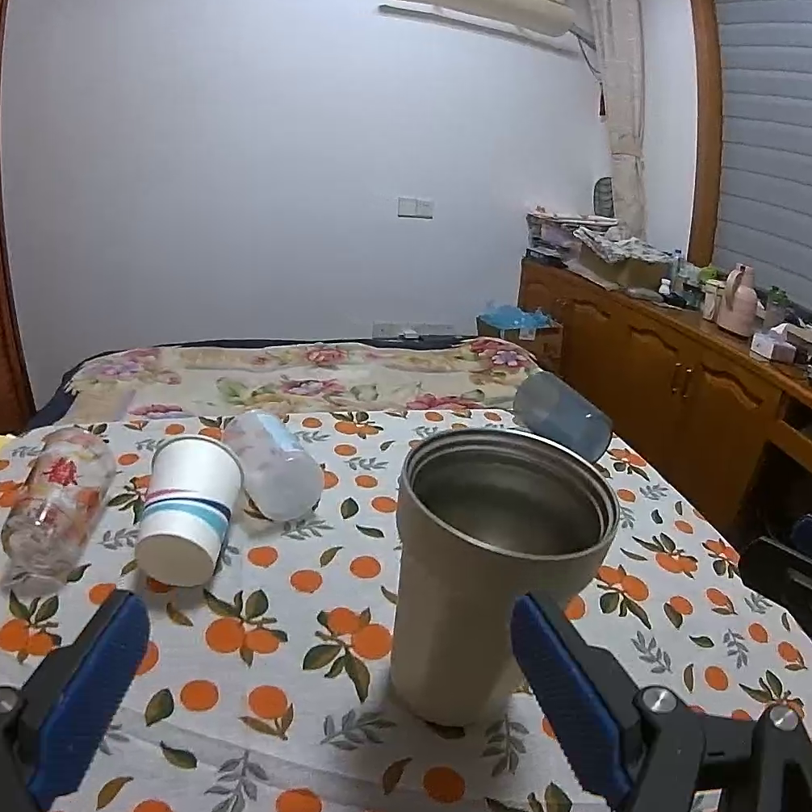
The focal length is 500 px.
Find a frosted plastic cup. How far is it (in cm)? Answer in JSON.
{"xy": [276, 466], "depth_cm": 34.9}
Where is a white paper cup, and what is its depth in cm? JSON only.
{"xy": [187, 510], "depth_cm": 29.1}
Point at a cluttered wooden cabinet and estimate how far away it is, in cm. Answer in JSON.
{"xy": [700, 377], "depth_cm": 123.8}
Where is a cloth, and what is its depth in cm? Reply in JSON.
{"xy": [304, 732], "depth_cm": 22.3}
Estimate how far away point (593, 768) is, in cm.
6.2
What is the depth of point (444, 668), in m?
0.20
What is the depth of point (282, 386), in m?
1.25
